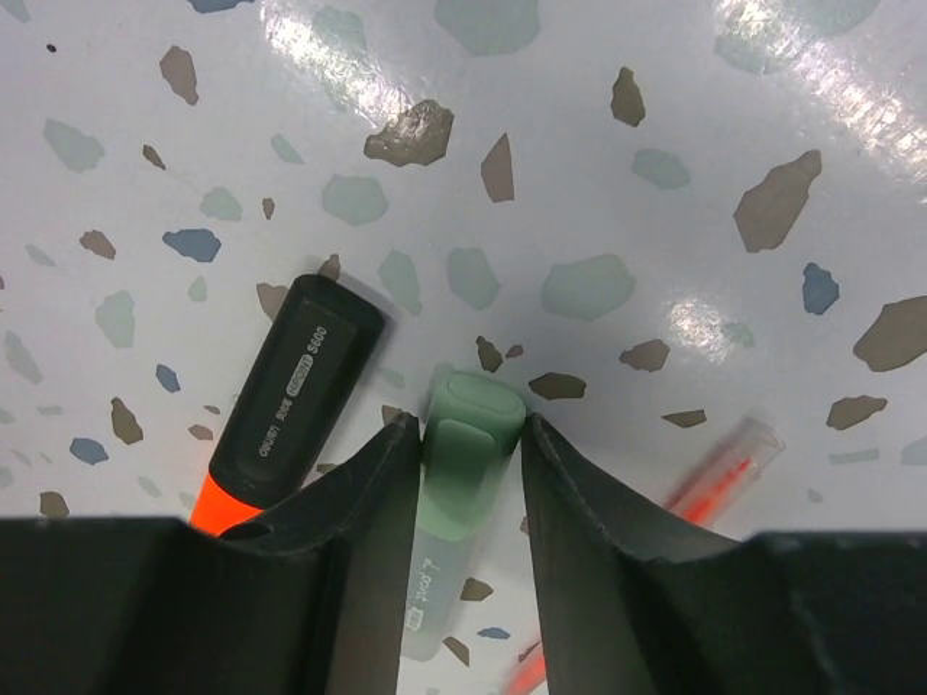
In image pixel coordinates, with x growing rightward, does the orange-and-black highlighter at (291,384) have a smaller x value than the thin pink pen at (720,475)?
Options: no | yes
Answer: yes
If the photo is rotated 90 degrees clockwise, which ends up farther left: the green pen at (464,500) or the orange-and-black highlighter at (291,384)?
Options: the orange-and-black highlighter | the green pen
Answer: the green pen
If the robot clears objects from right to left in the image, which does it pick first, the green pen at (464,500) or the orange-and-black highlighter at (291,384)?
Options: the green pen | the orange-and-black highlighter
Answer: the green pen
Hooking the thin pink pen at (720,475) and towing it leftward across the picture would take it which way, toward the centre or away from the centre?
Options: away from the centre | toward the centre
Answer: toward the centre
